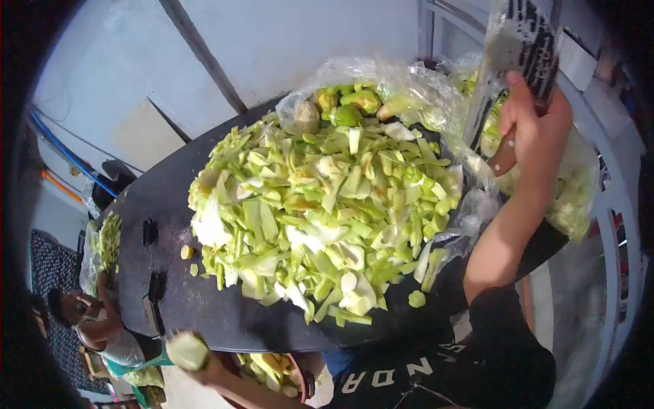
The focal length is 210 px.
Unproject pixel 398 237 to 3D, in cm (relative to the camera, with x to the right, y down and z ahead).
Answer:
(11.8, 6.5, 37.6)

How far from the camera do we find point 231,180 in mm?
386

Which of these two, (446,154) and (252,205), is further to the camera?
(446,154)

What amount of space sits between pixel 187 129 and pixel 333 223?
132.4 centimetres

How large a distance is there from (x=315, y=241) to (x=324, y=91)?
0.390 m

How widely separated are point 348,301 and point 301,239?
147 millimetres

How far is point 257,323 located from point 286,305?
0.300 ft

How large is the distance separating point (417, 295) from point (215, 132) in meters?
0.780

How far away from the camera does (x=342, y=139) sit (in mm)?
464

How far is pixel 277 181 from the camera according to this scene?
0.385m

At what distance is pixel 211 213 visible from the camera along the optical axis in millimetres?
371

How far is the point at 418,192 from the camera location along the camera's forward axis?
1.297 ft

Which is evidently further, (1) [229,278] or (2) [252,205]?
(1) [229,278]

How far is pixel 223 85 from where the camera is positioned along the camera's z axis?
100.9 centimetres

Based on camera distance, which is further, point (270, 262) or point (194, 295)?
point (194, 295)

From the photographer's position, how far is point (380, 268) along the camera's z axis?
1.237 feet

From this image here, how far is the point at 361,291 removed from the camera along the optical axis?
0.357 meters

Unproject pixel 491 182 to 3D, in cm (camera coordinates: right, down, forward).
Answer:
(31.3, -4.1, 33.2)

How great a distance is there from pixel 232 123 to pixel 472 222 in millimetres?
768

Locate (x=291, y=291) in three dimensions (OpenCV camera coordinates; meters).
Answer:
(-0.088, 0.176, 0.383)

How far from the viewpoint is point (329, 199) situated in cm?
37.2
